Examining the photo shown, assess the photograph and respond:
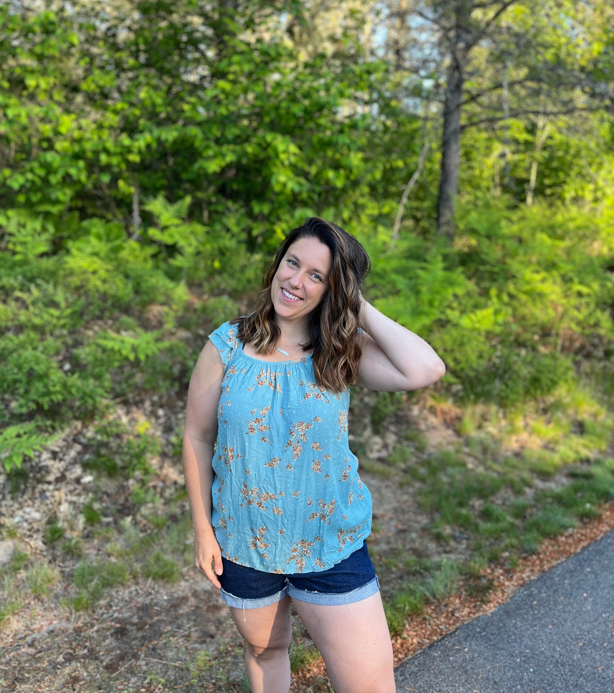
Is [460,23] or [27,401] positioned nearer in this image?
[27,401]

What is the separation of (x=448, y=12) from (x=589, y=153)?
2.99 metres

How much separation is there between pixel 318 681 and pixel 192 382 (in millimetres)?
1637

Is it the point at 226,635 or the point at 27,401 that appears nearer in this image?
the point at 226,635

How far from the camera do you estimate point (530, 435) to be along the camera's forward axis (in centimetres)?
566

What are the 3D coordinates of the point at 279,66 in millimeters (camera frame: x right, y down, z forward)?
(-274, -2827, 6305)

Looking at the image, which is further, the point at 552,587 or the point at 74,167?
the point at 74,167

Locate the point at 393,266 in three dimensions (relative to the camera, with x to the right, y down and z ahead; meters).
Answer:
(0.84, -0.78, 6.09)

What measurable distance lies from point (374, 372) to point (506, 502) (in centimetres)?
294

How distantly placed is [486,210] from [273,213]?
8.43 feet

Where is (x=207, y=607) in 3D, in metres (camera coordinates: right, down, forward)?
(-0.55, 1.45, 3.46)

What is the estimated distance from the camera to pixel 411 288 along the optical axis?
5.87 m

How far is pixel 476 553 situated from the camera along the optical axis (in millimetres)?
3951

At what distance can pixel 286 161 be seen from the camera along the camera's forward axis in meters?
6.18

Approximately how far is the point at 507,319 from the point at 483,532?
9.77 feet

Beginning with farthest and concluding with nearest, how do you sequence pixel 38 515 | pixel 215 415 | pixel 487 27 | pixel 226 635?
pixel 487 27 → pixel 38 515 → pixel 226 635 → pixel 215 415

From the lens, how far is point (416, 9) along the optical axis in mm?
7531

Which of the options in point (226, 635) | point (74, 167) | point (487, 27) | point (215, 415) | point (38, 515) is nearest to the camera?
point (215, 415)

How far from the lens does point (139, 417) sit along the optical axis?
479cm

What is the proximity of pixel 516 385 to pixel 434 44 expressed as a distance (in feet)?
14.1

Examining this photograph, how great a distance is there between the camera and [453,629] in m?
3.23

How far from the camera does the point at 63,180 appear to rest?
642 cm

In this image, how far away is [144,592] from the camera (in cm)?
353
